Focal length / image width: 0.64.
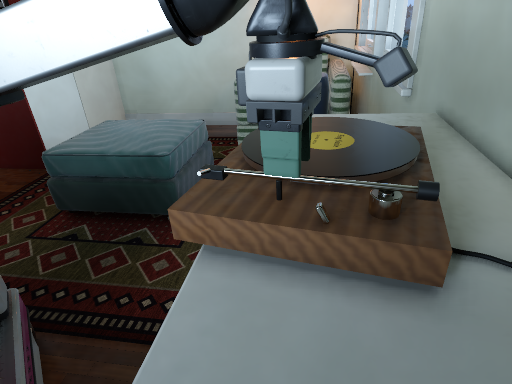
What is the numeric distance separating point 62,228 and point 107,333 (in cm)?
101.3

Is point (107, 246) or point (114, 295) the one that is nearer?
point (114, 295)

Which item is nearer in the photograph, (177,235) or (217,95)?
(177,235)

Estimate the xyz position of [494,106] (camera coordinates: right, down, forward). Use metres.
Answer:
(0.470, -0.169, 0.652)

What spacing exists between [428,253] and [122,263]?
5.510 ft

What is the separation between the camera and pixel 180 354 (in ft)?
1.02

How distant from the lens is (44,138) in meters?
2.89

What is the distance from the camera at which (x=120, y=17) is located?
290 mm

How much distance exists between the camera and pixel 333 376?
0.929ft

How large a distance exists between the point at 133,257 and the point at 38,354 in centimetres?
62.9

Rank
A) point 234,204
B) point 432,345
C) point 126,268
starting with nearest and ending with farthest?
point 432,345 < point 234,204 < point 126,268

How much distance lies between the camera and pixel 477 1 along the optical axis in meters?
0.74

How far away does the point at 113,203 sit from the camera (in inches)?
81.87

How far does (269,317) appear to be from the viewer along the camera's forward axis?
34.2 centimetres

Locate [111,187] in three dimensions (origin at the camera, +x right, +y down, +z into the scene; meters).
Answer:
(-0.885, -0.028, 2.024)

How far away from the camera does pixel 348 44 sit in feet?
10.85

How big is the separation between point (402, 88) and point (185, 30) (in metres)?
1.14

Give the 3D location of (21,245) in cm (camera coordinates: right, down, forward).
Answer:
(-137.2, 31.3, 193.4)

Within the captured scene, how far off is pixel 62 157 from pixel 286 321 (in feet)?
6.87

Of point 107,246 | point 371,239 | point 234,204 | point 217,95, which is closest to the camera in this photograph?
point 371,239

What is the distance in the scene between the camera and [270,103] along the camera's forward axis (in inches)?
11.44

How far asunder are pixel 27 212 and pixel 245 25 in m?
2.61

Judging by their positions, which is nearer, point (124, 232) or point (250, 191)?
point (250, 191)
